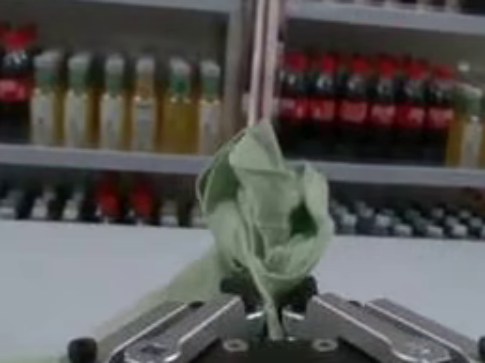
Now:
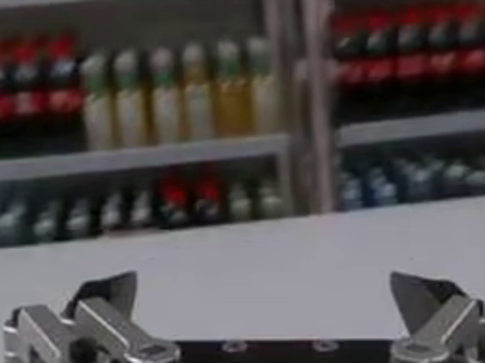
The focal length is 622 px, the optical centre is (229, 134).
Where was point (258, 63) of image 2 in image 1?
[208, 85]
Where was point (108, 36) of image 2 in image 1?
[66, 36]
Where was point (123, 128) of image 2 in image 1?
[66, 127]
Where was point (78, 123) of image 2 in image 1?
[22, 114]
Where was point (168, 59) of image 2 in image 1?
[122, 67]
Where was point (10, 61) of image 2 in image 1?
out of view
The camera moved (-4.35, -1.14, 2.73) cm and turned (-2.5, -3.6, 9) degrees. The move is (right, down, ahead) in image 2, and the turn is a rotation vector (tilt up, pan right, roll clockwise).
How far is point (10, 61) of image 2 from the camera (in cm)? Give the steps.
Same point in image 1: out of view, so can't triangulate
Depth by eye ≈ 129.4 cm
